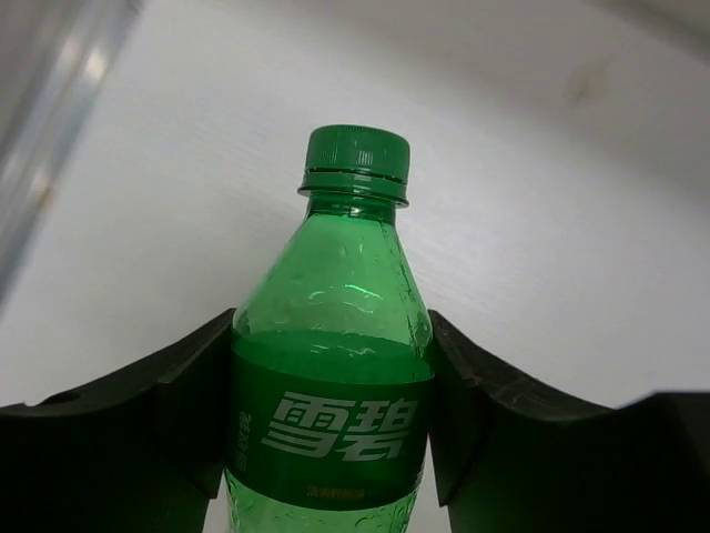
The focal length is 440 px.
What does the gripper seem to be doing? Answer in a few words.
Gripping a drink bottle
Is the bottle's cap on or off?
The cap is on the bottle.
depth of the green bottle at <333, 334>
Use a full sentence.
The distance from the camera to the green bottle at <333, 334> is 10.4 cm.
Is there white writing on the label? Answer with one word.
Yes
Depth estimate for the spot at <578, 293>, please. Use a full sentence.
The picture puts the spot at <578, 293> at a depth of 28.0 cm.
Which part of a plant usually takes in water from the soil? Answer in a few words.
The roots
